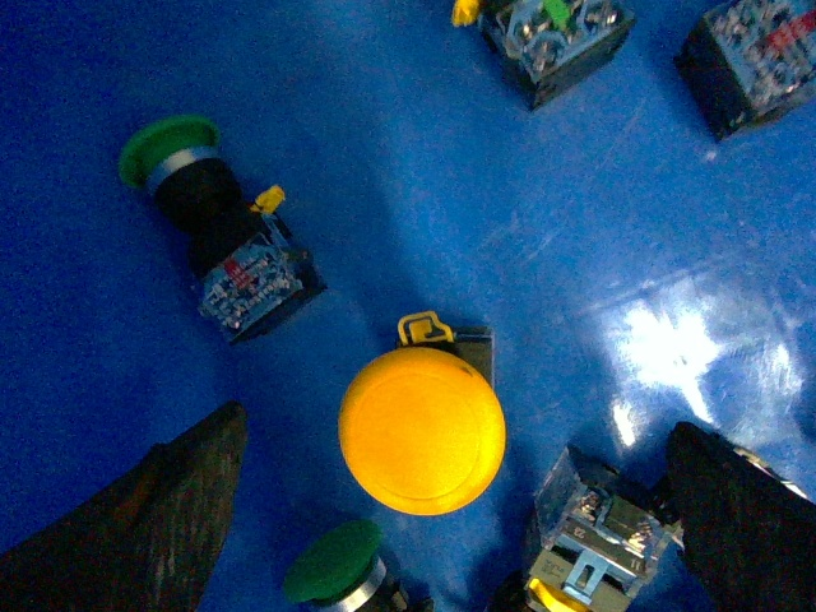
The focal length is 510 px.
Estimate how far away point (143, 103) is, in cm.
20.7
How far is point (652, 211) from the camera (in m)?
0.168
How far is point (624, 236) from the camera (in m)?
0.170
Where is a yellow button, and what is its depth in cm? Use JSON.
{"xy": [422, 430], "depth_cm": 10.8}
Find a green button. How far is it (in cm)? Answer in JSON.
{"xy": [334, 559], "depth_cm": 17.2}
